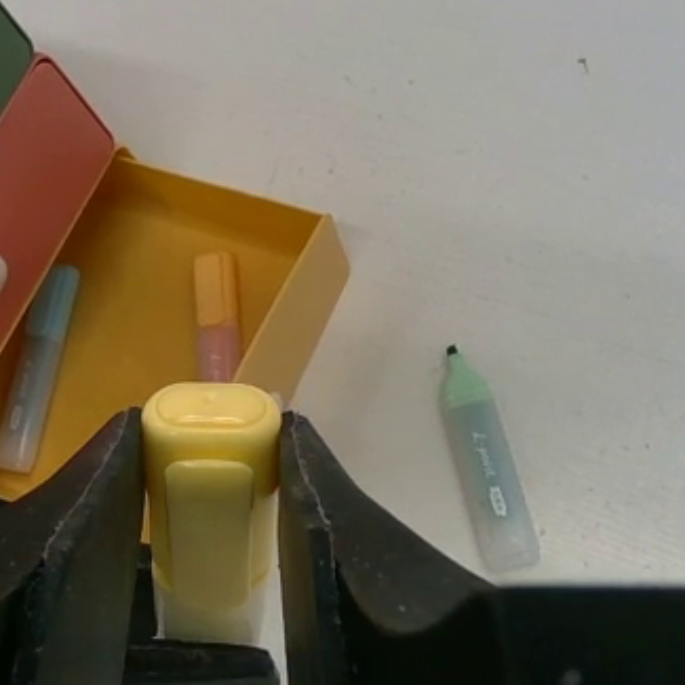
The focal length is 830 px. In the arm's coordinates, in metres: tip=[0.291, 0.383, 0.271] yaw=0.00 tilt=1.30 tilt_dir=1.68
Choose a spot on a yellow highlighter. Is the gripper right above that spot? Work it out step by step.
Yellow highlighter: at (211, 437)
Where the gripper would land: (212, 437)
Offset right in the picture ≈ 0.006 m
Offset up in the picture ≈ -0.005 m
Picture right, in the arm's axes = (cos(yaw), sin(yaw)) = (cos(0.00), sin(0.00)) = (1.000, 0.000)
Picture up, in the arm's axes = (-sin(yaw), cos(yaw)) = (0.000, 1.000)
Move = offset right × picture right + offset up × picture up = 0.006 × (1.000, 0.000) + (-0.005) × (0.000, 1.000) = (0.006, -0.005) m
Goal = tip + move = (0.291, 0.383) + (0.006, -0.005) = (0.297, 0.378) m
Distance to move = √(0.006² + (-0.005)²) = 0.008 m
Lined up (within 0.02 m)? 0.008 < 0.02, so yes
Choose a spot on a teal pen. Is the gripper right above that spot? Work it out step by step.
Teal pen: at (502, 521)
Where the gripper would land: (212, 437)
Offset right in the picture ≈ 0.036 m
Offset up in the picture ≈ 0.024 m (as if seen from straight overhead; perspective puts the point's pixel below the landing spot)
Picture right, in the arm's axes = (cos(yaw), sin(yaw)) = (cos(0.00), sin(0.00)) = (1.000, 0.000)
Picture up, in the arm's axes = (-sin(yaw), cos(yaw)) = (0.000, 1.000)
Move = offset right × picture right + offset up × picture up = 0.036 × (1.000, 0.000) + 0.024 × (0.000, 1.000) = (0.036, 0.024) m
Goal = tip + move = (0.291, 0.383) + (0.036, 0.024) = (0.327, 0.407) m
Distance to move = √(0.036² + 0.024²) = 0.043 m
Lined up (within 0.02 m)? 0.043 ≥ 0.02, so no
